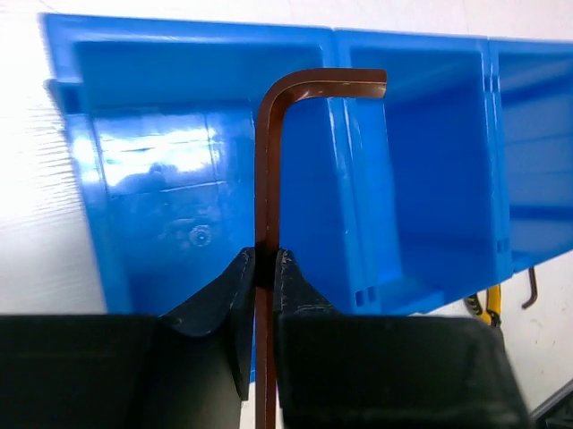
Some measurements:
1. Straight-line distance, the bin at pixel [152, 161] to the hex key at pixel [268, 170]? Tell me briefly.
0.166 metres
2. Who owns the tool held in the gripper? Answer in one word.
Unknown
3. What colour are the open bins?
Bright blue
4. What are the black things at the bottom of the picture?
The gripper's fingers
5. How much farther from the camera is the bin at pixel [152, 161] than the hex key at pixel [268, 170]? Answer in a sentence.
It's 0.135 metres deeper.
